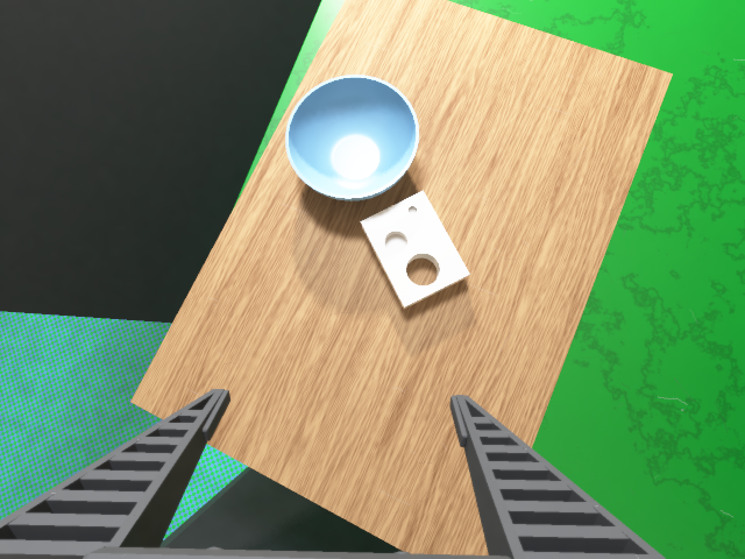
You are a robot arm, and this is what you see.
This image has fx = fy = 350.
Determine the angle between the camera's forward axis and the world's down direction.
10 degrees
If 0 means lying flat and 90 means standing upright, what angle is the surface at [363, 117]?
42 degrees
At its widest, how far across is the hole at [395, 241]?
2.3 cm
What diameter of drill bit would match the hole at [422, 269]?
3.4 cm
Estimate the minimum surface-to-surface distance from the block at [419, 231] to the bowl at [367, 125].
1.6 cm
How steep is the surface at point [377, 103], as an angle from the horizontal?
60 degrees
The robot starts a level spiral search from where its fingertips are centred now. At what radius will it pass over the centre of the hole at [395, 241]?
12.0 cm
